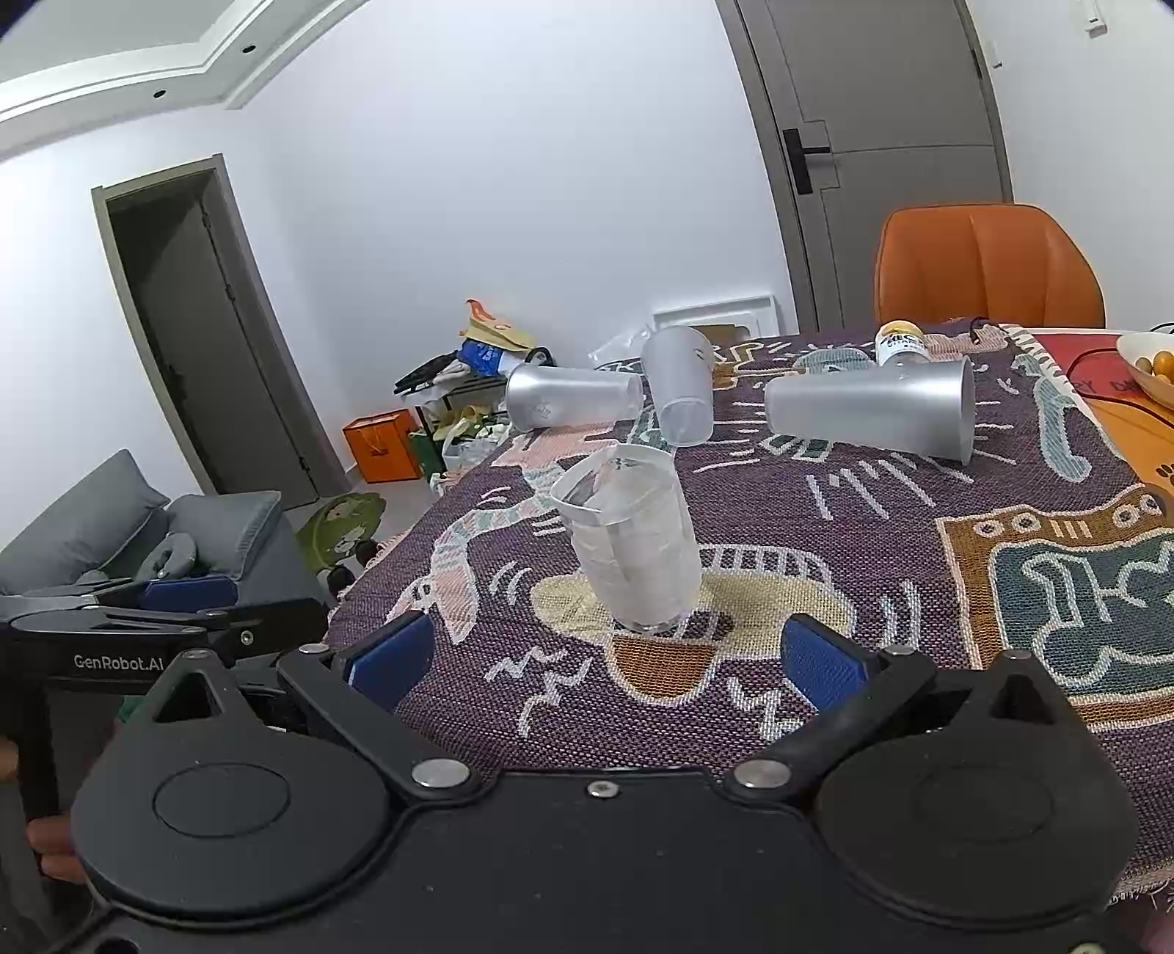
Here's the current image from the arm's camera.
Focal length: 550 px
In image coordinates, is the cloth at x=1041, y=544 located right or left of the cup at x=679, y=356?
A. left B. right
B.
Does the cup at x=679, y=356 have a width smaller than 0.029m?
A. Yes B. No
B.
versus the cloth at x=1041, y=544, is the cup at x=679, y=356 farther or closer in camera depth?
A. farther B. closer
A.
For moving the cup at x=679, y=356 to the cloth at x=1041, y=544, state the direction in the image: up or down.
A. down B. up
A.
